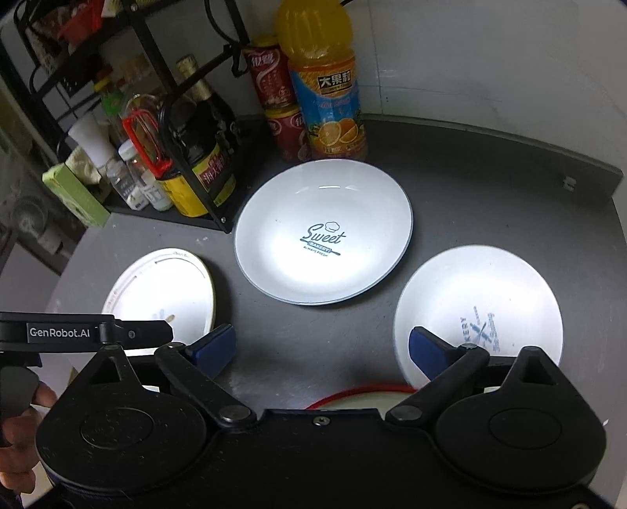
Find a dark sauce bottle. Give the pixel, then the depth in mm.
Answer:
(204,157), 316 mm

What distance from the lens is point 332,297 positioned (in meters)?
0.266

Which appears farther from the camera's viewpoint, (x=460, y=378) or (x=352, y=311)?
(x=352, y=311)

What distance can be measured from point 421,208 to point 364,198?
0.071 metres

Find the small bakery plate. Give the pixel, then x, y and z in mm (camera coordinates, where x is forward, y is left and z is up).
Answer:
(482,305), at (252, -157, -47)

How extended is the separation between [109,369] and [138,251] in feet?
1.342

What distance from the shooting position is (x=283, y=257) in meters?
0.330

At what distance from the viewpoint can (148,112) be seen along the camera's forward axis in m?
0.249

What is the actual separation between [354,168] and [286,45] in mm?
171

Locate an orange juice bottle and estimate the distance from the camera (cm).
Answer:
(325, 102), 29.1 cm

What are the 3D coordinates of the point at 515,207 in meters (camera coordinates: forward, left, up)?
(0.309, -0.248, 0.065)

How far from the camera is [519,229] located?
292 millimetres

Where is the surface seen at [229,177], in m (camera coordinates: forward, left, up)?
(0.352, 0.121, 0.105)

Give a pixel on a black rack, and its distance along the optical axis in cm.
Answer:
(220, 219), 35.2 cm

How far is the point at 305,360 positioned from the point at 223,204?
23.0 centimetres

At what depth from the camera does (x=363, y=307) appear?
285 mm

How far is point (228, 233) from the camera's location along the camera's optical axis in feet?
1.230

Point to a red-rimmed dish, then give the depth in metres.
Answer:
(361, 397), 0.169 metres

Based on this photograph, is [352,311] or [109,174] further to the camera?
[109,174]

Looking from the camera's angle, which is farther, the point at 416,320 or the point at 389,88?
the point at 389,88

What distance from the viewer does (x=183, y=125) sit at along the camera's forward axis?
11.02 inches

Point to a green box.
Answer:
(75, 192)

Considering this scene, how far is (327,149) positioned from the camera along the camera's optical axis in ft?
1.153
